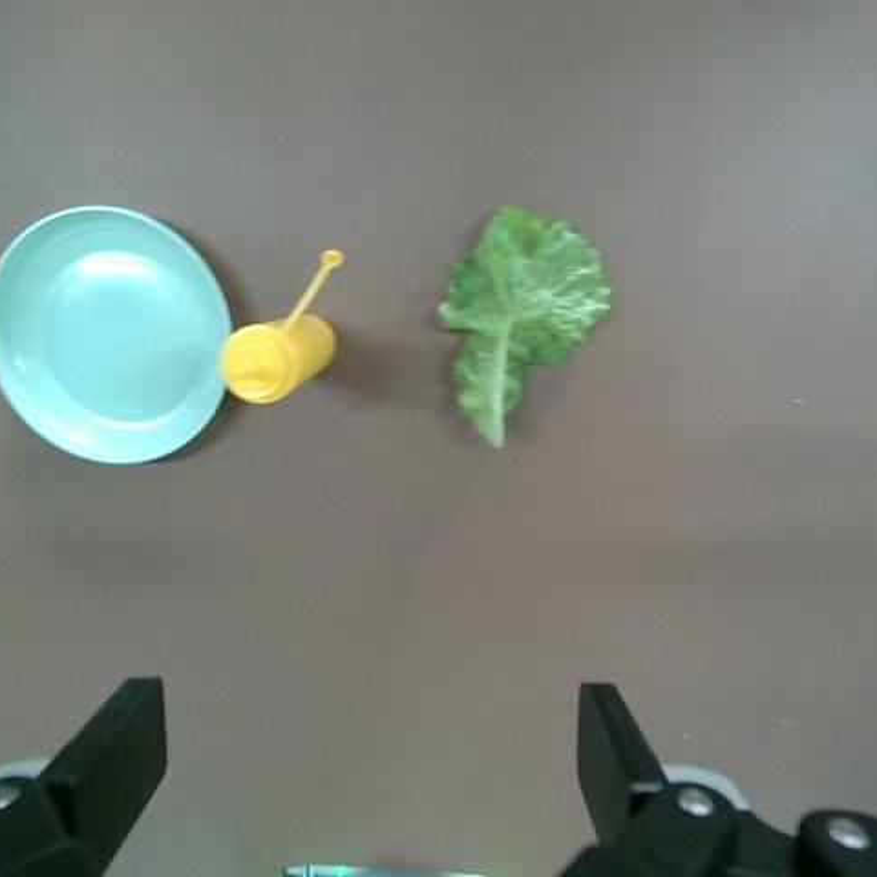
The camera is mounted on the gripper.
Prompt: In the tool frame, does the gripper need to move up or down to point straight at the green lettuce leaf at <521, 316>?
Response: up

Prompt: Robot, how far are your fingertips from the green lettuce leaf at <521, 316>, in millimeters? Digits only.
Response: 401

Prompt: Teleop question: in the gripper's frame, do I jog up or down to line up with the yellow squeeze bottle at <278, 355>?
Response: up

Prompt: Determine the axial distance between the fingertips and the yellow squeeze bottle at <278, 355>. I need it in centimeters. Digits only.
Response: 26.4

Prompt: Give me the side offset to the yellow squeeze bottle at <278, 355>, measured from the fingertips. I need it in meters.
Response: left by 0.072

